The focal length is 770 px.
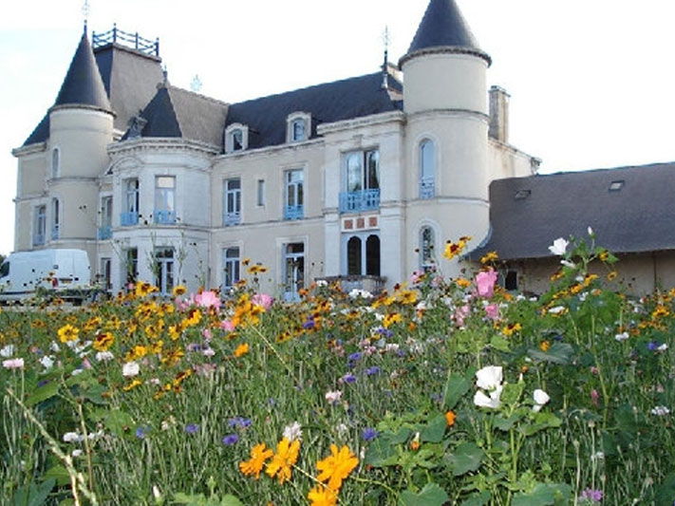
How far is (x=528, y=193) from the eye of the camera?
90.4 feet

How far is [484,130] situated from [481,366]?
24.2m

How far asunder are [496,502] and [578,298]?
1861mm

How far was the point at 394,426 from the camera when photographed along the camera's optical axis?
95.8 inches

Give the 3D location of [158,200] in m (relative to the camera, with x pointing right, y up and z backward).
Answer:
(-7.24, 2.11, -30.91)

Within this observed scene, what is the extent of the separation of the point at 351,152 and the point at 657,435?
81.6ft

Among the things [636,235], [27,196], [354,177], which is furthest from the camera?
[27,196]

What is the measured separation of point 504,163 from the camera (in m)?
30.0

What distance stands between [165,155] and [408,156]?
1023 centimetres

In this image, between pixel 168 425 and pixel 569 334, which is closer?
pixel 168 425

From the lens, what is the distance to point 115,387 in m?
3.68

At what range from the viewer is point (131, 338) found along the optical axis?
195 inches

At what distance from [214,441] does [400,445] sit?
1.07m

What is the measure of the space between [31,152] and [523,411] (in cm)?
3912

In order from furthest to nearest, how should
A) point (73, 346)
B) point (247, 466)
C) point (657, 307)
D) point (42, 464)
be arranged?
1. point (657, 307)
2. point (73, 346)
3. point (42, 464)
4. point (247, 466)

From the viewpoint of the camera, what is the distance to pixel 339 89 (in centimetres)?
3113

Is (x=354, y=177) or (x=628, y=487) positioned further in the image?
(x=354, y=177)

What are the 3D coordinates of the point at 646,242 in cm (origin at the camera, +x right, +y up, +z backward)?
(915, 31, -2277)

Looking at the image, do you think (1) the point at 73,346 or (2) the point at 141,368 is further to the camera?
(1) the point at 73,346

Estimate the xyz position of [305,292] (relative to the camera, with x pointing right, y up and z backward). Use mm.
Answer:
(-235, -290, -5581)

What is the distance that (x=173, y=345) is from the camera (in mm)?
4648

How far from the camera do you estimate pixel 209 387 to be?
3.36 metres

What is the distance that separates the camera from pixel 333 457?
2.01m
